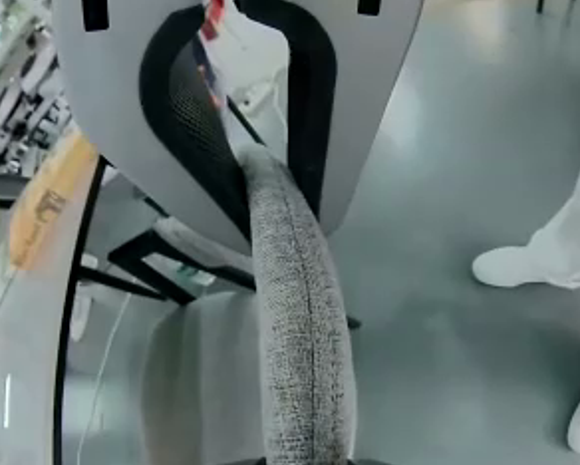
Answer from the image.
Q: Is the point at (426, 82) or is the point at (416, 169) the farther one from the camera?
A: point at (426, 82)
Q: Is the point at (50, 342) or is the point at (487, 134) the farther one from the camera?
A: point at (487, 134)
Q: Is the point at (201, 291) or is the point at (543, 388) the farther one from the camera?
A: point at (201, 291)
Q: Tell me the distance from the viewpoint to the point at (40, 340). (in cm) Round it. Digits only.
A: 26
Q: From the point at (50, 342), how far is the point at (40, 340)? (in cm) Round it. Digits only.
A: 3
